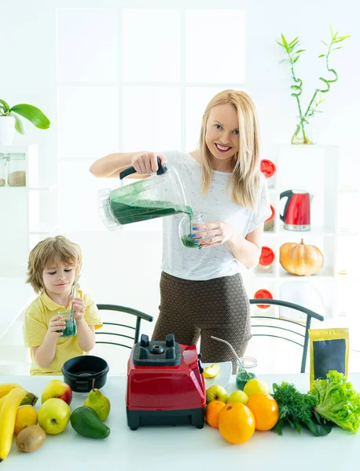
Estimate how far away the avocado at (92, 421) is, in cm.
143.1
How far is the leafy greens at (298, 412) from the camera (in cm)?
148.3
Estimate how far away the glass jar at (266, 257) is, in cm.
360.2
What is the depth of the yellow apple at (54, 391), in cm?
154.3
